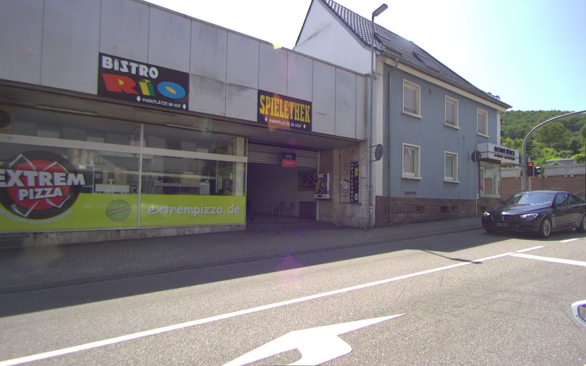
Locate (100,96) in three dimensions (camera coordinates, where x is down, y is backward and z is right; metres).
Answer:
(-2.05, -7.22, -4.67)

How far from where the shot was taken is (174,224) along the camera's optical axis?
9.17 meters

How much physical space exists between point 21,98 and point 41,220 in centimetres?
284

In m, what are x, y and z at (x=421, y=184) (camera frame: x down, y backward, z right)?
(-0.03, -13.90, 5.86)

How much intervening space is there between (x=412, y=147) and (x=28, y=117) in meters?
14.0

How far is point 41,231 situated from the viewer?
7490 mm

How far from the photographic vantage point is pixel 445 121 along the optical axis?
49.4ft

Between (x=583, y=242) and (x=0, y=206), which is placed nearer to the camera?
(x=0, y=206)

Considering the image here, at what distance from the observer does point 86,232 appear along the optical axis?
26.2 ft

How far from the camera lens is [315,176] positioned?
13086 mm

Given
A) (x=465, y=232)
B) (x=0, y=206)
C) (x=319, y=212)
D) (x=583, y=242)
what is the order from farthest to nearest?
(x=319, y=212) > (x=465, y=232) > (x=583, y=242) > (x=0, y=206)

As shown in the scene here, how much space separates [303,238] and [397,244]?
2.71m

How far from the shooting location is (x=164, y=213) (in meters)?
9.03

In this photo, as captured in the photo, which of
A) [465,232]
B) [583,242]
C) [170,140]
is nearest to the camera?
[583,242]

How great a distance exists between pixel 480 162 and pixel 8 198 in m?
20.5

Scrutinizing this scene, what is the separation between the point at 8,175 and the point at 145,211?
121 inches

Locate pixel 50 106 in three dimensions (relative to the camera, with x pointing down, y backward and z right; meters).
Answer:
(-1.86, -7.45, -6.06)

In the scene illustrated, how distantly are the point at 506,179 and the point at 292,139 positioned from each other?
1692 inches

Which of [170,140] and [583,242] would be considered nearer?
[583,242]

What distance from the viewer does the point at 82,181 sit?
7.99 metres

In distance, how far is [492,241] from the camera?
893 cm

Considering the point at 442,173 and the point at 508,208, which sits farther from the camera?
the point at 442,173

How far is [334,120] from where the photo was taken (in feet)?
35.9
